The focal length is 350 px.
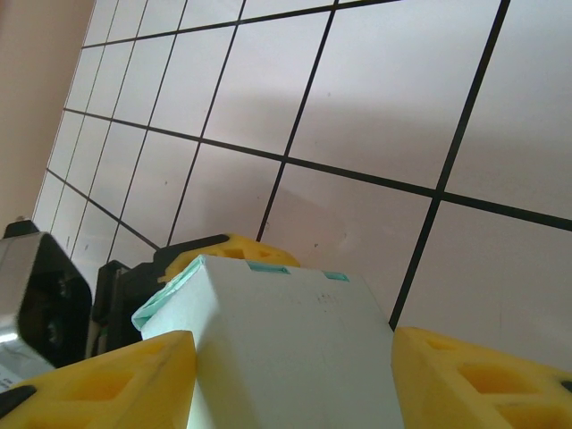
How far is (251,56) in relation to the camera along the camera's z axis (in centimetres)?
26.7

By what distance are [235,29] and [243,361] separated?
0.276 metres

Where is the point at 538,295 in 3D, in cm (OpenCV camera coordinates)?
(9.4, 2.9, 13.0)

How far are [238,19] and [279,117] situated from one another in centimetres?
11.4

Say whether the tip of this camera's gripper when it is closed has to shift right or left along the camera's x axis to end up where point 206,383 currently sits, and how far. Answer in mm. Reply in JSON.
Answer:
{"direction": "left", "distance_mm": 22}

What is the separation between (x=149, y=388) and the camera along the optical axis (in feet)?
0.215

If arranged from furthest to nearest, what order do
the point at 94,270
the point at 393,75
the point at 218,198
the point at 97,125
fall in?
1. the point at 97,125
2. the point at 94,270
3. the point at 218,198
4. the point at 393,75

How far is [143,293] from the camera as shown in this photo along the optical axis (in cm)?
16.7

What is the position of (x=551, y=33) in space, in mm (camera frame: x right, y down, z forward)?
(108, -75, 142)

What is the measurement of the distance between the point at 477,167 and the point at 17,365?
19.0 centimetres

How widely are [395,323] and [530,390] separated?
0.339 ft

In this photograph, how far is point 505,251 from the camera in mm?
139

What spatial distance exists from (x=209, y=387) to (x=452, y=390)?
0.057 meters

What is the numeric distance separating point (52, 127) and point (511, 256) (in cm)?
67.6

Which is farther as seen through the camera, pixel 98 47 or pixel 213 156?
pixel 98 47

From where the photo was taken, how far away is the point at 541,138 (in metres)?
0.138

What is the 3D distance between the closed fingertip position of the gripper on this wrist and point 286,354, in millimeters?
9

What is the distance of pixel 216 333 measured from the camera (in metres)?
0.093

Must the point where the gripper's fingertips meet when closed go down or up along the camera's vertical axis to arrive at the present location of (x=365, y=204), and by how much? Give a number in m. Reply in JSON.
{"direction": "up", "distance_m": 0.042}

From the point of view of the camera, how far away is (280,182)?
22.6 cm

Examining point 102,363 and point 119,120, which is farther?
point 119,120

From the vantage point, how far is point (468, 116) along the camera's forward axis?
6.19 inches

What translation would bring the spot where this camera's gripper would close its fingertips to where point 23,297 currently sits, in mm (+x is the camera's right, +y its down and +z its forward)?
(-84, -10, 17)

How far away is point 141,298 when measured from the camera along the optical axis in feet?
0.546

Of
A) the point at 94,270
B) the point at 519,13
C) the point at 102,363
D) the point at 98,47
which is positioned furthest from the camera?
the point at 98,47

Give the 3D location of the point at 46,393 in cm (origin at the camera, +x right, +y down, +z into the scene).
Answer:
(-4.3, 3.1, 6.3)

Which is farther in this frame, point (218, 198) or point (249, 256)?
point (218, 198)
